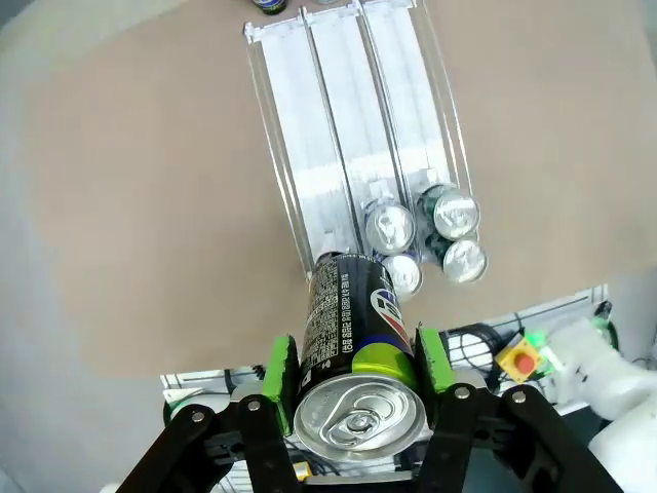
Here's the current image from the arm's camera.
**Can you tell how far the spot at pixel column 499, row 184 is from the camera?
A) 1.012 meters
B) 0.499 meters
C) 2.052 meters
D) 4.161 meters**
B)

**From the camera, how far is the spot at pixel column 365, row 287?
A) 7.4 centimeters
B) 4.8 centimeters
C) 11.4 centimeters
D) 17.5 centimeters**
D)

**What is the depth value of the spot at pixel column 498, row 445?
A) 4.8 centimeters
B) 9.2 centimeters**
B)

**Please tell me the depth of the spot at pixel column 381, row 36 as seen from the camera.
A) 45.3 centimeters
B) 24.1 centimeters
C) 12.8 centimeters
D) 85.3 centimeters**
A)

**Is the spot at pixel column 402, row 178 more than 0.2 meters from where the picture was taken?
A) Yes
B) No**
A)

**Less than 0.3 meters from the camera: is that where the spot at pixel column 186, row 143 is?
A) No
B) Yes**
A)

